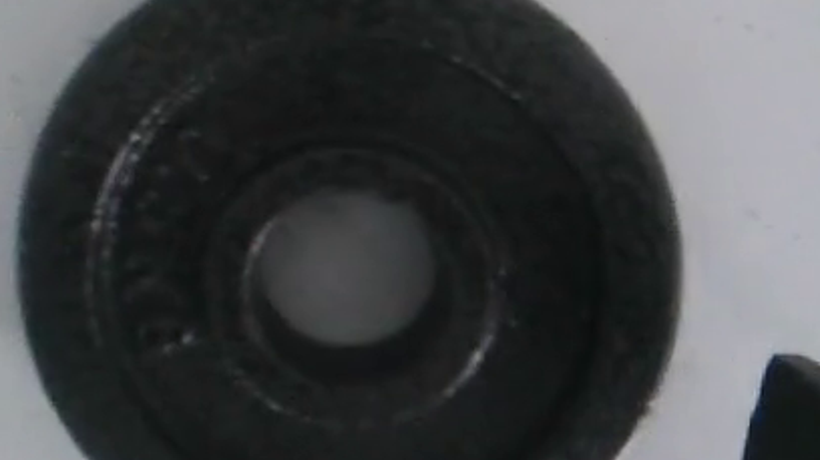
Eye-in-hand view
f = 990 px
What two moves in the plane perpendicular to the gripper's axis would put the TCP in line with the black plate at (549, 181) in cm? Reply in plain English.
Needs 3 cm to the right and 2 cm up to point at the black plate.
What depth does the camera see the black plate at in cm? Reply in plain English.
Depth: 14 cm.
